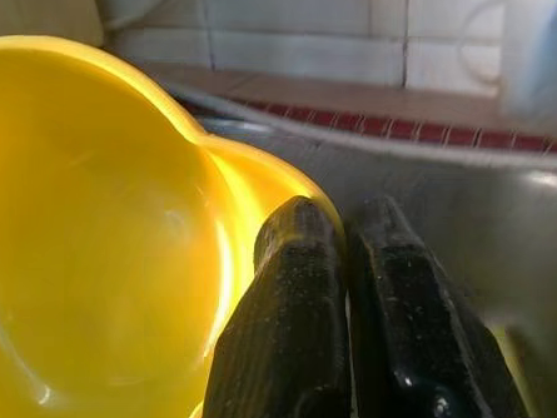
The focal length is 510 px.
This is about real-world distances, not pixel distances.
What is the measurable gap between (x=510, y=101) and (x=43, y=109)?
262 mm

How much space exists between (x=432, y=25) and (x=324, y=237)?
32.6 cm

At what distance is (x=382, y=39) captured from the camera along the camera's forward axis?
379 millimetres

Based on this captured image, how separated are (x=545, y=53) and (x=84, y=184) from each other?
245 mm

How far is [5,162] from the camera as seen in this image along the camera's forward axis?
0.147 meters

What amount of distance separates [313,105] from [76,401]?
0.270 m

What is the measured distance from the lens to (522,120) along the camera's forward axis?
0.292m

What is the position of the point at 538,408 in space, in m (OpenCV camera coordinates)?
(0.147, 0.112, 0.279)

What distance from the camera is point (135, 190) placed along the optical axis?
0.494 ft

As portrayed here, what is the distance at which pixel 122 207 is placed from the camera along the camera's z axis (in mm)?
153

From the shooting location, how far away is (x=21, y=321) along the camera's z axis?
157 mm

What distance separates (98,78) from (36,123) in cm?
3.4

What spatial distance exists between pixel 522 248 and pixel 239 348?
0.886ft

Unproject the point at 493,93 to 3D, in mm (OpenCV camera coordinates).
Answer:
(153, -82, 347)

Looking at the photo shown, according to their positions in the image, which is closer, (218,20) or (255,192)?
(255,192)

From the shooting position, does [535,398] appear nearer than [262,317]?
No

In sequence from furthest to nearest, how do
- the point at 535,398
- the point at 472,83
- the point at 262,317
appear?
1. the point at 472,83
2. the point at 535,398
3. the point at 262,317

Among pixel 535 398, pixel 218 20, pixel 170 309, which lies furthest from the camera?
pixel 218 20

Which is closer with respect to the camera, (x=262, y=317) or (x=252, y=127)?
(x=262, y=317)

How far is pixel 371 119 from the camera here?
0.338m

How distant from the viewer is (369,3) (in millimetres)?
371

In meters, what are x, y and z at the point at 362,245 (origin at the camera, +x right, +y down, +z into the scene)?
(0.013, 0.006, 0.079)

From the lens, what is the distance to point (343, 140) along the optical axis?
0.325 m
